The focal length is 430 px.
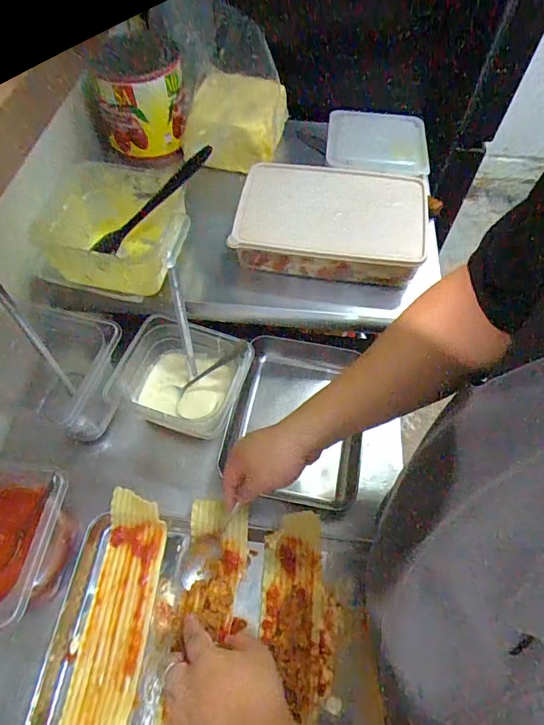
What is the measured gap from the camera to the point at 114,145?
73.2cm

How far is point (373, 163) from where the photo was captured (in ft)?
2.539

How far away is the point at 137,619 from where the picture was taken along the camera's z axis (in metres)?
0.524

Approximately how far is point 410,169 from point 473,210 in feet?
4.291

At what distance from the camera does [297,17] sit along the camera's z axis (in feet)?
1.681

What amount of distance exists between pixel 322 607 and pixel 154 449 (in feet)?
1.034

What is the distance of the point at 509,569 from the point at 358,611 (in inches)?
15.57

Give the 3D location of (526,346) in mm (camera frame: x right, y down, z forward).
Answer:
(221, -14, 369)

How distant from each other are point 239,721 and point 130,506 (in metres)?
0.280

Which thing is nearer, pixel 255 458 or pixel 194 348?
pixel 255 458

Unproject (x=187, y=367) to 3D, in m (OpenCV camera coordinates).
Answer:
(-0.131, 0.007, 0.657)

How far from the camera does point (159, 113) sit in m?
0.701

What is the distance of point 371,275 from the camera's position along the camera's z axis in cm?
63.5

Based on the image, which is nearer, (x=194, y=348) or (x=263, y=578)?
(x=263, y=578)

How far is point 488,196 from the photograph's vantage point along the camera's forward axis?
6.379ft

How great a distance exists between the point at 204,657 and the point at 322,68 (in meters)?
0.792

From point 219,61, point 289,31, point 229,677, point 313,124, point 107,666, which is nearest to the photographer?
point 229,677

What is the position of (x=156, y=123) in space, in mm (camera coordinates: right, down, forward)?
(-194, -402, 714)

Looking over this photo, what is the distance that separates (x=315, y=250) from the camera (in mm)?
611

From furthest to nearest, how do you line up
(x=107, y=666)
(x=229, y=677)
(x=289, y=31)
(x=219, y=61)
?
(x=219, y=61) > (x=289, y=31) > (x=107, y=666) > (x=229, y=677)

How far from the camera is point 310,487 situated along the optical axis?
0.613 metres

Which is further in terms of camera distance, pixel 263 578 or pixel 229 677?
pixel 263 578

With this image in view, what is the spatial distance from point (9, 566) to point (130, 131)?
0.673 meters
